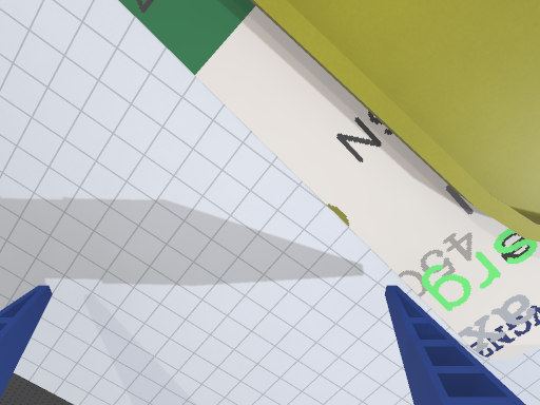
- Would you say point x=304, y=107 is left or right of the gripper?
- right
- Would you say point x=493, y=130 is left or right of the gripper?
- right
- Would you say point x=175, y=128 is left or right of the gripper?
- left
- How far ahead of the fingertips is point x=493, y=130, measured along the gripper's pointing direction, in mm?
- roughly 13 mm
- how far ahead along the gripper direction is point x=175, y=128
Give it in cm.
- roughly 1.9 cm
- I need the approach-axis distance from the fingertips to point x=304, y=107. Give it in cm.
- roughly 1.9 cm
